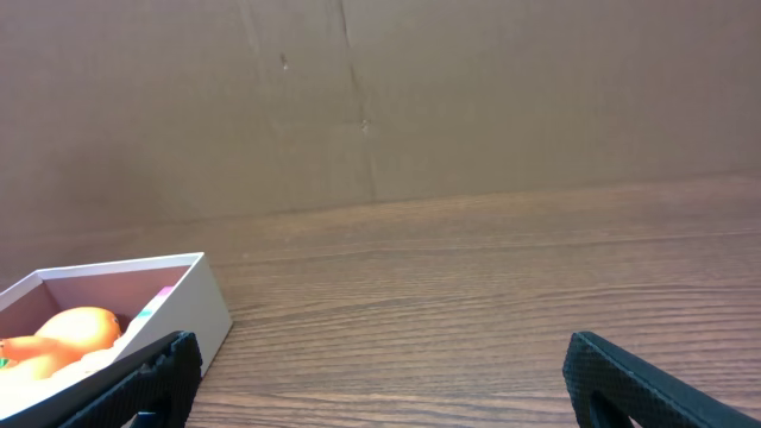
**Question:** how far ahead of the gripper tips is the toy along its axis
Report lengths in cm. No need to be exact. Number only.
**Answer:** 20

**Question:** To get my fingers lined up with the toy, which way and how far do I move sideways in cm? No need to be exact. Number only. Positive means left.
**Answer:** 28

